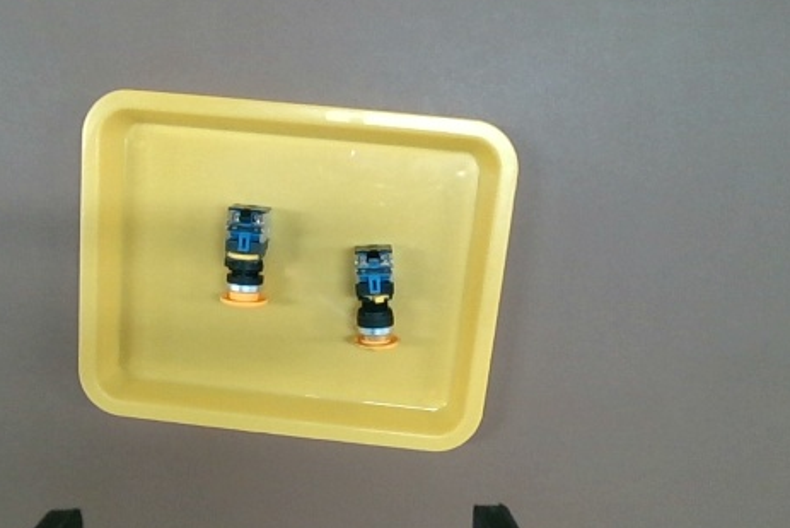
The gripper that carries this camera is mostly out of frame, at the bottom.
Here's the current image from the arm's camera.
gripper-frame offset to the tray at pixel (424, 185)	Right: 9 cm, up: 9 cm, forward: 37 cm
